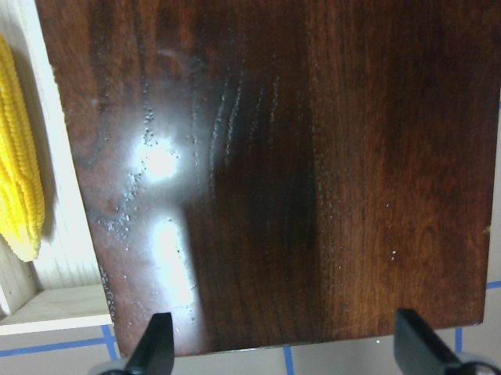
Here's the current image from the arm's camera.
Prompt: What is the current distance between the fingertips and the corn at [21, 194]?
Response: From the fingertips, the distance to the corn at [21, 194] comes to 24.5 cm.

